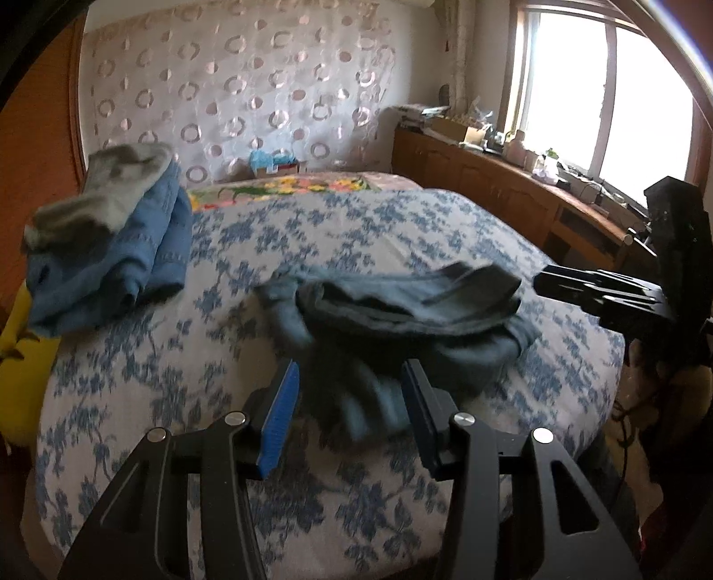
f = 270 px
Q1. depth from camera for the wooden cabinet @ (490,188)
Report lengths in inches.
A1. 53.0 inches

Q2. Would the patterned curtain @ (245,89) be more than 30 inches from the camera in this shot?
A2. Yes

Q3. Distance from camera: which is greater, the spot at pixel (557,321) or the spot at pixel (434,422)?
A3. The spot at pixel (557,321)

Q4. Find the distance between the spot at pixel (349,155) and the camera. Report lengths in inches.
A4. 74.5 inches

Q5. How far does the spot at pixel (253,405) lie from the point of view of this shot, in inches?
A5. 3.3 inches

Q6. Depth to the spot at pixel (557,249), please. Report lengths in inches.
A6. 46.8 inches

